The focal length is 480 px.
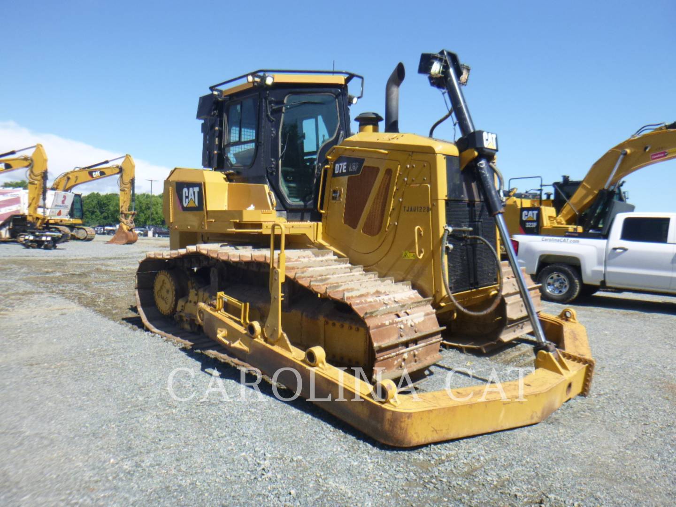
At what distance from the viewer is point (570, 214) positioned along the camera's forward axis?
12.5 m

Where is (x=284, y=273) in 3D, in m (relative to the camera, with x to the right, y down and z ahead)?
(-0.44, 0.17, 4.01)

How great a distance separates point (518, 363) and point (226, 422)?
9.92 feet

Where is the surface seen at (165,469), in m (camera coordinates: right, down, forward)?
(-0.98, 1.22, 2.74)

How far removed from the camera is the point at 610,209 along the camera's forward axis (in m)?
11.6

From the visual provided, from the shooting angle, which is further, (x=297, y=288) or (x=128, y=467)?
(x=297, y=288)

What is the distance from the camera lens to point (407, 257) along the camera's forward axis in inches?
169

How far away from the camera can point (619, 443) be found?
3.21m

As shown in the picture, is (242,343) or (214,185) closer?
(242,343)

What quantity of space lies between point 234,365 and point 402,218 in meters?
2.06

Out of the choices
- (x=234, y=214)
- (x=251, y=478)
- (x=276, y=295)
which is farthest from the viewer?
(x=234, y=214)

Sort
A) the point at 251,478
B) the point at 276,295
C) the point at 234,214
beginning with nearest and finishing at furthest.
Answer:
the point at 251,478 < the point at 276,295 < the point at 234,214

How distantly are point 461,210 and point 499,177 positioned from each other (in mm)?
798

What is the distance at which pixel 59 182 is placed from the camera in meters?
26.8

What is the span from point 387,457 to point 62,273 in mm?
11612

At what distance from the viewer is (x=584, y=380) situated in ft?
12.4

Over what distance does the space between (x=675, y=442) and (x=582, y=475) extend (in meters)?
0.99

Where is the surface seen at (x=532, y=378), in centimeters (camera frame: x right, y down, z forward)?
(140, 90, 349)

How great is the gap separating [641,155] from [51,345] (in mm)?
11672

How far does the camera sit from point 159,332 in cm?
564

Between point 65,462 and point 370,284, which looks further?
point 370,284

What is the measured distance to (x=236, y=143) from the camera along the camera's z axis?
18.6ft

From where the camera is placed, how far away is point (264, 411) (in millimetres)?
3521
